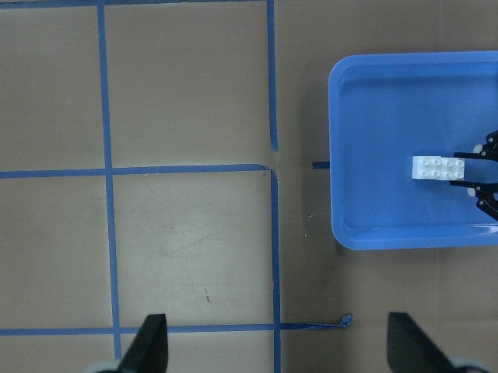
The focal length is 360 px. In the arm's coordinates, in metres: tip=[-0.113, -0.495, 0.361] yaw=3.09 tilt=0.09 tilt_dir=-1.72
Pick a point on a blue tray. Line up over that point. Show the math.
Blue tray: pixel (400, 106)
Spot straight below the gripper: (259, 221)
Error right in the image ≈ 0.205 m
Error up in the image ≈ 0.161 m
Image right, in the arm's axes = (cos(yaw), sin(yaw)) = (cos(3.09), sin(3.09)) = (-0.999, 0.052)
Image up, in the arm's axes = (-sin(yaw), cos(yaw)) = (-0.052, -0.999)
Move = error right × image right + error up × image up = 0.205 × (-0.999, 0.052) + 0.161 × (-0.052, -0.999) = (-0.213, -0.150) m
Target = tip + move = (-0.113, -0.495) + (-0.213, -0.150) = (-0.326, -0.645) m
Distance to move = √((-0.213)² + (-0.150)²) = 0.261 m
Lined up to begin with (within 0.02 m)? 0.261 ≥ 0.02, so no
